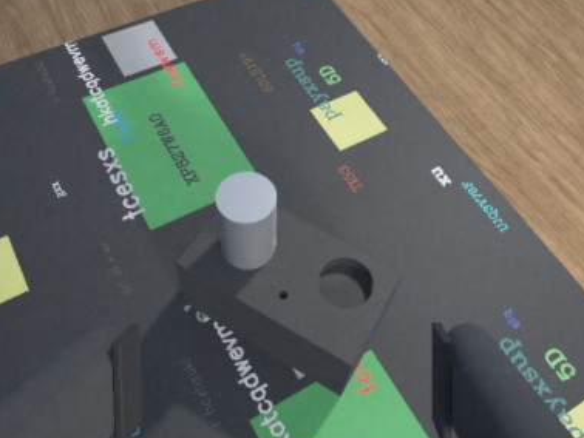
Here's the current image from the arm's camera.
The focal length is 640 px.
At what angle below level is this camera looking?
approx. 60 degrees

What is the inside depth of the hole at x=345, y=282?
approx. 1 centimetre

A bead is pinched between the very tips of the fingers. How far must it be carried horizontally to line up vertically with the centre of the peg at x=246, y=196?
approx. 14 centimetres

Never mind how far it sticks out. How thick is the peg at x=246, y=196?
approx. 3 centimetres

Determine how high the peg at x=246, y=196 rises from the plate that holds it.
approx. 5 centimetres

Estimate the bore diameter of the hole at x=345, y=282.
approx. 3 centimetres

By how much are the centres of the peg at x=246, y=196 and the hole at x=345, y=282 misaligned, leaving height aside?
approx. 6 centimetres

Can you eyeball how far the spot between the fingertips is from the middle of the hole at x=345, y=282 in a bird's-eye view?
approx. 12 centimetres

